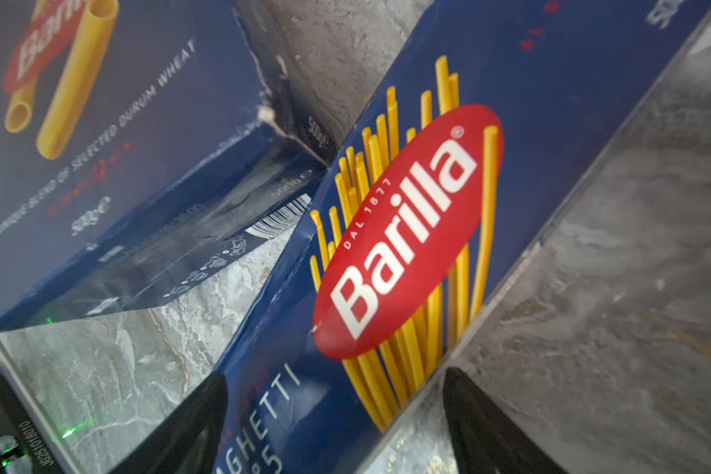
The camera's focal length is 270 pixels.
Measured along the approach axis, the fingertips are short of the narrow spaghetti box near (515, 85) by two centimetres.
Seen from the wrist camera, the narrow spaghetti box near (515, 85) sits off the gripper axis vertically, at nine centimetres up.
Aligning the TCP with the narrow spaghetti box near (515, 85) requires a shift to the right.
